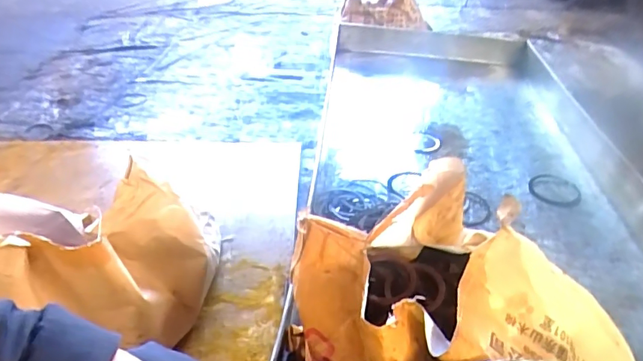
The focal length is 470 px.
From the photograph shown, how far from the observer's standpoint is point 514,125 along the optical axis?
1.333m

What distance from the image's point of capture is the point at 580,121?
1.252 meters

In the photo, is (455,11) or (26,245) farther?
(455,11)

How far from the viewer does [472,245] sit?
2.038 ft

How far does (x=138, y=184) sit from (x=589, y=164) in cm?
103.4

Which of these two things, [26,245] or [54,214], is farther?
[54,214]

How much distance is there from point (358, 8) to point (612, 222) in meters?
1.409

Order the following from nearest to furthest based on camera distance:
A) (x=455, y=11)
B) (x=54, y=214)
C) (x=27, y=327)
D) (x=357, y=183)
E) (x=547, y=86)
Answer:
(x=27, y=327)
(x=54, y=214)
(x=357, y=183)
(x=547, y=86)
(x=455, y=11)

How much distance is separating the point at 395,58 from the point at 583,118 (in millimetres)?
674

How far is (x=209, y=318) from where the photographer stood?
37.91 inches

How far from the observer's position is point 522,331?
0.559 meters

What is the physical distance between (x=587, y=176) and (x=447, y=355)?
84.8 cm

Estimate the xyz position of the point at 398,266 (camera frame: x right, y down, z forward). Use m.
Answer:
(0.115, 0.128, 0.701)

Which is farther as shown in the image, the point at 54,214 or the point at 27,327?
the point at 54,214

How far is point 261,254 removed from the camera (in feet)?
3.665

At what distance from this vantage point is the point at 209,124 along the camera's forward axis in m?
1.638

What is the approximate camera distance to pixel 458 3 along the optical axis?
8.131ft

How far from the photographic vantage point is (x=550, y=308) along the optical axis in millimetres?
568

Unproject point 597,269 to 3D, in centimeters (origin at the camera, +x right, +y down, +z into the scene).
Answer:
(53.6, 17.3, 90.5)

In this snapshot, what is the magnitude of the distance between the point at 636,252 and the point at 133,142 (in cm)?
141.4

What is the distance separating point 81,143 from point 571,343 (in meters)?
1.490

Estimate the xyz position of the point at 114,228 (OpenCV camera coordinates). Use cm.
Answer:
(-38.1, 8.9, 87.5)

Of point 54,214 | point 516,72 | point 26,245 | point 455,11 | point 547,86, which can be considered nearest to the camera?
point 26,245
